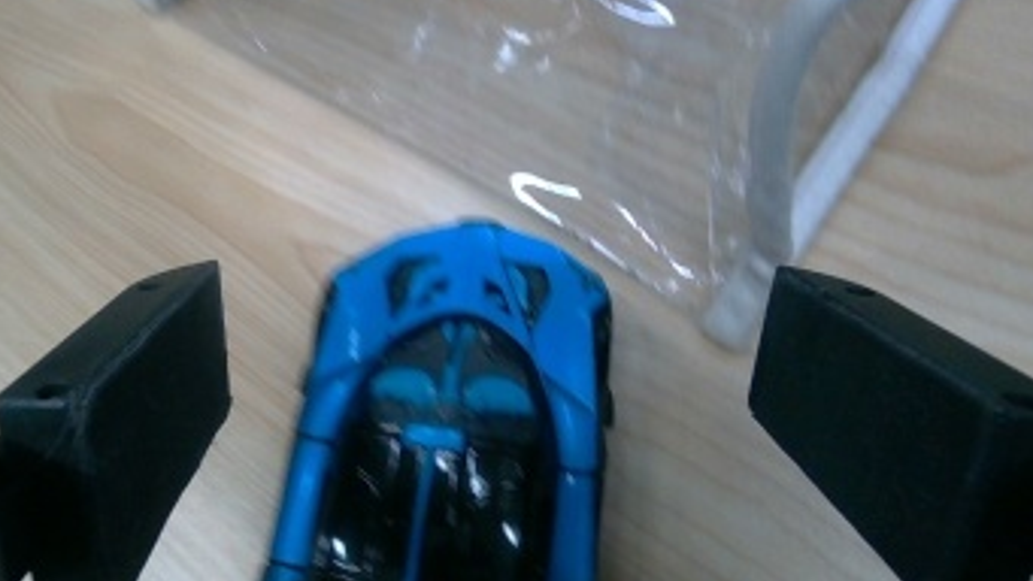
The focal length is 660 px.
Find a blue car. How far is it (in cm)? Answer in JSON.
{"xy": [434, 537], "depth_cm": 12.1}
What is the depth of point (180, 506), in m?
0.157
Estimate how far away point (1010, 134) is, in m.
0.177
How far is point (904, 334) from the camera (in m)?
0.074
